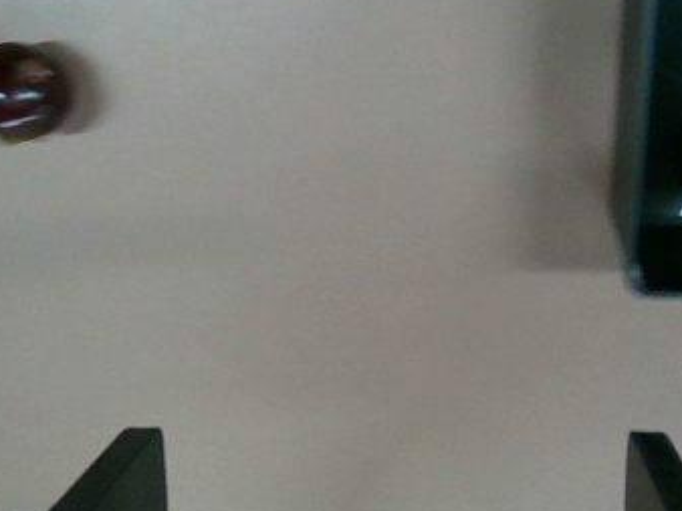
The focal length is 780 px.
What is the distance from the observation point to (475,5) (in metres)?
0.471

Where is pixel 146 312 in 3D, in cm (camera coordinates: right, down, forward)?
(-13.5, 3.8, 58.1)

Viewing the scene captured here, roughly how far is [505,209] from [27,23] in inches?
13.09

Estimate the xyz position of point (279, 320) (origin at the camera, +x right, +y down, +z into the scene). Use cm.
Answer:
(-4.1, 4.4, 56.8)

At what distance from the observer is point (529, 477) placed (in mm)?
585

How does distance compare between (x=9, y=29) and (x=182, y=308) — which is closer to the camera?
(x=9, y=29)

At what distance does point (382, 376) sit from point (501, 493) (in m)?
0.130

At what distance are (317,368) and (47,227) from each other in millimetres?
211

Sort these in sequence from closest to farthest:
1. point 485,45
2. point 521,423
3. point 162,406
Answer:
point 485,45, point 521,423, point 162,406

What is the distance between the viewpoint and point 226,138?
52.6 centimetres

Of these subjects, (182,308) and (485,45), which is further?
(182,308)

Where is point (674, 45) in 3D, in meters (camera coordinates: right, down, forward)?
(0.210, -0.132, 0.461)

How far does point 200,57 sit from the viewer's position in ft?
1.669

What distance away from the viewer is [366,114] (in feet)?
1.659

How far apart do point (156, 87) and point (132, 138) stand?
0.039m

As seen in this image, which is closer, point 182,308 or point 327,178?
point 327,178

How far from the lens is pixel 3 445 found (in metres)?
0.640

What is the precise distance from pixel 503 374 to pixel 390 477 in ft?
0.393

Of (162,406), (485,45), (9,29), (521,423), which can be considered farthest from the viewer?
(162,406)

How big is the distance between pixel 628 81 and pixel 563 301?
6.18 inches

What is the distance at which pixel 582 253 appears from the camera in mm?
518

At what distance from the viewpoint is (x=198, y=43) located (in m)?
0.506

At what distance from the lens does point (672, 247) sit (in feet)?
1.540
